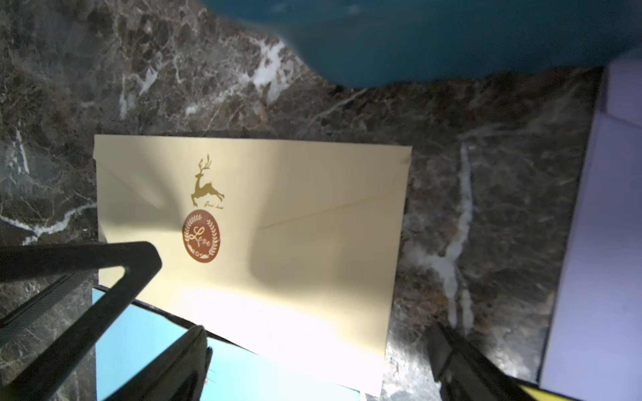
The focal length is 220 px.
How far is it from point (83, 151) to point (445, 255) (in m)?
0.259

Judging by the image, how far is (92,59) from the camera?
0.164 m

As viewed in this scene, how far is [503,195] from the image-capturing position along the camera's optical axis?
0.085 meters

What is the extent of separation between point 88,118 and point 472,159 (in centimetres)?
25.4

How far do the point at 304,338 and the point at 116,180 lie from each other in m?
0.170

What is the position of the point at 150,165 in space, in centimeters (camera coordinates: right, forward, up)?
(-11.2, 15.1, 2.5)

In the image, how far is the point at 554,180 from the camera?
0.079 meters

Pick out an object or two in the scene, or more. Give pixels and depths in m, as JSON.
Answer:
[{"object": "light blue envelope", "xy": [146, 347], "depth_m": 0.168}]

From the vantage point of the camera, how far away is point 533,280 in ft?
0.274

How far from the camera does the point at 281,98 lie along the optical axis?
11.4cm

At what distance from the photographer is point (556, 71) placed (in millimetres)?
77

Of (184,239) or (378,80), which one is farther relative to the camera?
(184,239)

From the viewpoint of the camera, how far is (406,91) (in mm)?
93

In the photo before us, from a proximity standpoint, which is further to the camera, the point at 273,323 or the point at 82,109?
the point at 82,109

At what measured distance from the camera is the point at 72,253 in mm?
85

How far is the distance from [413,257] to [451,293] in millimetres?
20

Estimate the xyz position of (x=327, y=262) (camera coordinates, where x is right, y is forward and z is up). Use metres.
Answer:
(0.005, 0.112, -0.026)

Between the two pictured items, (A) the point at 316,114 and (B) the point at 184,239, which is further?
(B) the point at 184,239
